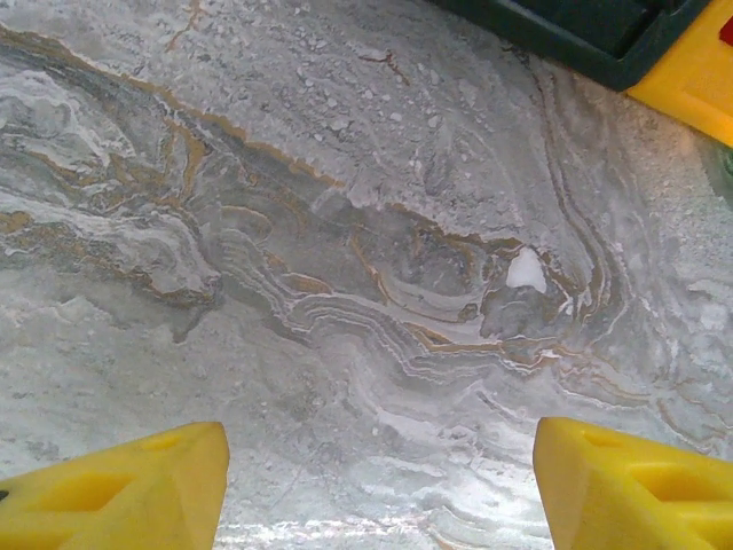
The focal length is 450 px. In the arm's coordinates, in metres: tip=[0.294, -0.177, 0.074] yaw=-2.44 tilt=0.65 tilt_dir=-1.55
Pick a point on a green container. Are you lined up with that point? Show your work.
Green container: at (612, 40)
Going straight down, the gripper lands at: (299, 390)
Error right in the picture ≈ 0.101 m
Error up in the picture ≈ 0.120 m
Picture right, in the arm's axes = (cos(yaw), sin(yaw)) = (cos(-2.44), sin(-2.44)) = (-0.764, -0.645)
Picture up, in the arm's axes = (-sin(yaw), cos(yaw)) = (0.645, -0.764)
Move = error right * picture right + error up * picture up = 0.101 * (-0.764, -0.645) + 0.120 * (0.645, -0.764) = (0.000, -0.157) m
New position = tip + move = (0.294, -0.177) + (0.000, -0.157) = (0.294, -0.334) m
Length of the move = sqrt(0.000^2 + (-0.157)^2) = 0.157 m
Lined up (within 0.02 m)? 0.157 >= 0.02, so no
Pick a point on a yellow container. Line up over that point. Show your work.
Yellow container: at (688, 85)
Going straight down, the gripper lands at: (299, 390)
Error right in the picture ≈ 0.140 m
Error up in the picture ≈ 0.110 m
Picture right, in the arm's axes = (cos(yaw), sin(yaw)) = (cos(-2.44), sin(-2.44)) = (-0.764, -0.645)
Picture up, in the arm's axes = (-sin(yaw), cos(yaw)) = (0.645, -0.764)
Move = error right * picture right + error up * picture up = 0.140 * (-0.764, -0.645) + 0.110 * (0.645, -0.764) = (-0.036, -0.174) m
New position = tip + move = (0.294, -0.177) + (-0.036, -0.174) = (0.258, -0.351) m
Length of the move = sqrt((-0.036)^2 + (-0.174)^2) = 0.178 m
Lined up to begin with (within 0.02 m)? 0.178 >= 0.02, so no
